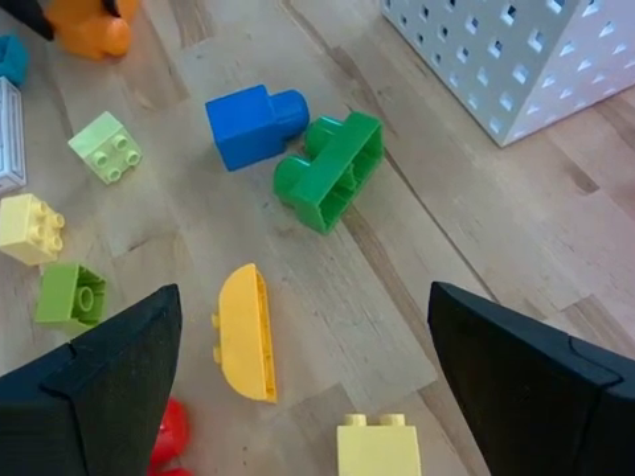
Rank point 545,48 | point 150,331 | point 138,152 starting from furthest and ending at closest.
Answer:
point 138,152 → point 545,48 → point 150,331

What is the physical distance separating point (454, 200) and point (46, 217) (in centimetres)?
24.2

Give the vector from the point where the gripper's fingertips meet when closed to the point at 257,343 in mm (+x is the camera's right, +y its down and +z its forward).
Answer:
(-27, 30, 85)

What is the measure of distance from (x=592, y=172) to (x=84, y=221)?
0.303 metres

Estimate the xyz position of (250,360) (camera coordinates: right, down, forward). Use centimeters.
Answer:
(-3.0, 5.5, 19.2)

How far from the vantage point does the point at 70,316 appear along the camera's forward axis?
8.10 inches

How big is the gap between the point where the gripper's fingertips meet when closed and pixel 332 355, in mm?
120

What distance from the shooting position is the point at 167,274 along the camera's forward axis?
0.803 feet

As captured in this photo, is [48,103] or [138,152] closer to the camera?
[138,152]

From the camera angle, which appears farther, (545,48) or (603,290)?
(603,290)

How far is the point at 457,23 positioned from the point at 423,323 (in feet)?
0.542

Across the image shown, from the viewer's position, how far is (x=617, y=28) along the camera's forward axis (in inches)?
8.05

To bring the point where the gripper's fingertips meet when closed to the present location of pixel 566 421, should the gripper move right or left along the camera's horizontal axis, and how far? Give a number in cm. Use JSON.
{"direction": "right", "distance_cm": 3.7}

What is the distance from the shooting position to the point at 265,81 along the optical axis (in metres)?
0.300

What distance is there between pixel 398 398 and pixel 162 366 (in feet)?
0.498

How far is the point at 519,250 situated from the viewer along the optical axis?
238 millimetres

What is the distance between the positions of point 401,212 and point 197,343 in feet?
0.442

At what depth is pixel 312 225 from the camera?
24.4 cm

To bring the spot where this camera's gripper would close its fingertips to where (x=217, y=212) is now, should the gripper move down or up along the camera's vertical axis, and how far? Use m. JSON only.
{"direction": "up", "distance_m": 0.034}

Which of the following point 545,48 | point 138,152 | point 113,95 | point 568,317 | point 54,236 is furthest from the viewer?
point 113,95

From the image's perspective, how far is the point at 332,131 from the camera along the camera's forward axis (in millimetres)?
244

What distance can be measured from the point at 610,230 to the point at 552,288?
4.7 centimetres

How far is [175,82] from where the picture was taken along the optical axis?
1.002 feet

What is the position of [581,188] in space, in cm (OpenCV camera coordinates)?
(14.4, -2.7, 25.0)

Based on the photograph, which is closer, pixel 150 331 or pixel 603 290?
pixel 150 331

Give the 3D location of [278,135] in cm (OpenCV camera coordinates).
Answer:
(-2.4, -6.1, 25.7)

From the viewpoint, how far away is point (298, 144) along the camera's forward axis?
0.273 m
